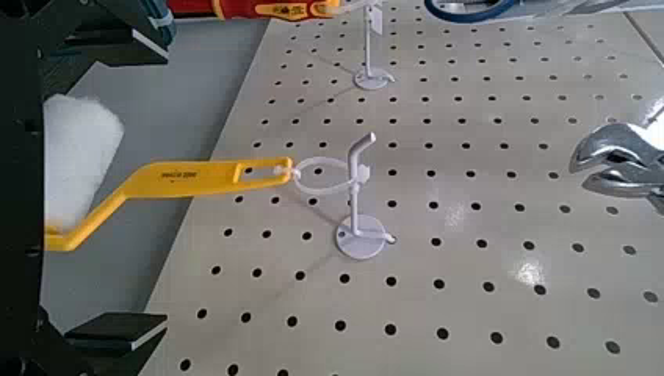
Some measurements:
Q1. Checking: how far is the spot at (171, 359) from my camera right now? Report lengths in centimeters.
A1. 19.5cm

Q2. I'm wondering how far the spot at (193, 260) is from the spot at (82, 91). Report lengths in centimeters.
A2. 34.6cm

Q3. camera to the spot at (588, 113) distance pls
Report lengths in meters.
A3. 0.275m

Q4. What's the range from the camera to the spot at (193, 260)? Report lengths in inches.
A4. 9.1in

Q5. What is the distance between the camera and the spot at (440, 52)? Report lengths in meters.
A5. 0.348m

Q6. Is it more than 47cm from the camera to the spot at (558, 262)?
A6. No

